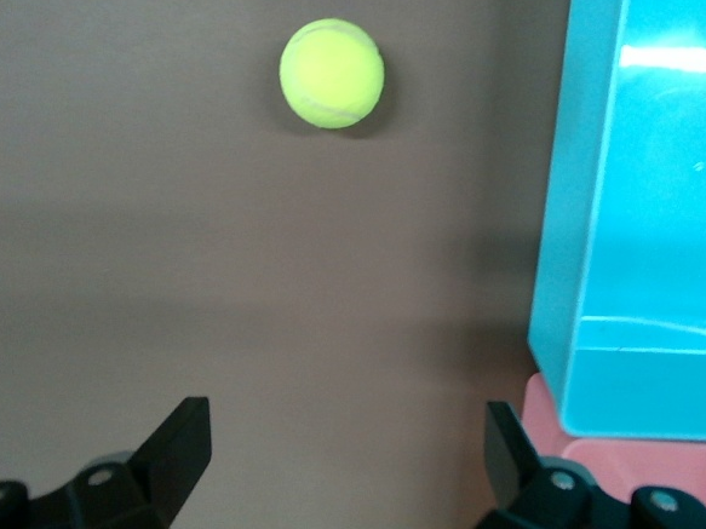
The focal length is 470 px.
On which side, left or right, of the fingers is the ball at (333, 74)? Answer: Left.
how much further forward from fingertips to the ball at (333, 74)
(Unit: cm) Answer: About 14.3 cm.
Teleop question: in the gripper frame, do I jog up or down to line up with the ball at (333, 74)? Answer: Up.
